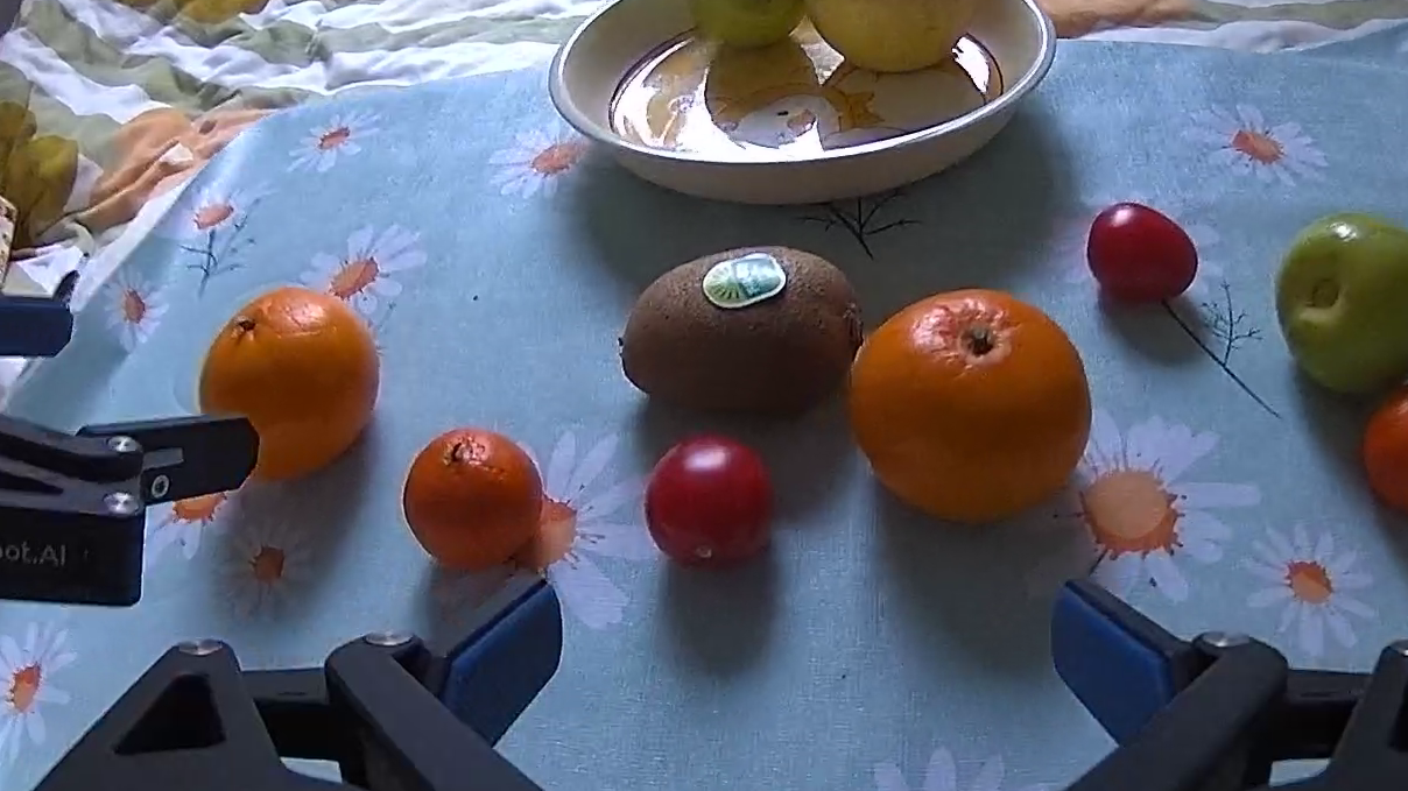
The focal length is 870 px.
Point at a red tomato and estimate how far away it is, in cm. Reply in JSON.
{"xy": [706, 495], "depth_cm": 20.0}
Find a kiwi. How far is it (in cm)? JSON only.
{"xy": [778, 354], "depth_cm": 22.4}
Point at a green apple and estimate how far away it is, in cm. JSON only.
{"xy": [1360, 296], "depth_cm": 20.1}
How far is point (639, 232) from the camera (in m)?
0.305
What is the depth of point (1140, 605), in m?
0.194
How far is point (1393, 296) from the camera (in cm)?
19.7
